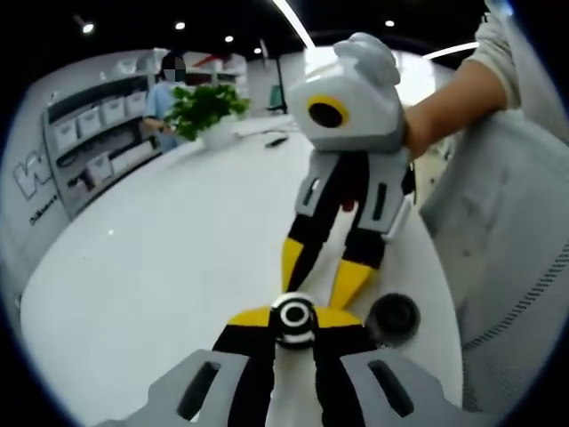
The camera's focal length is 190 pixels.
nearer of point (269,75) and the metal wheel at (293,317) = The metal wheel at (293,317).
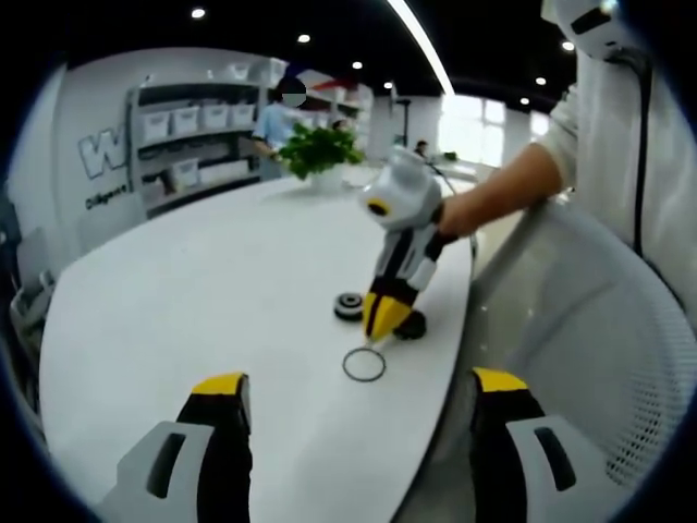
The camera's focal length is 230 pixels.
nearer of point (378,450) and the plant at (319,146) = Point (378,450).
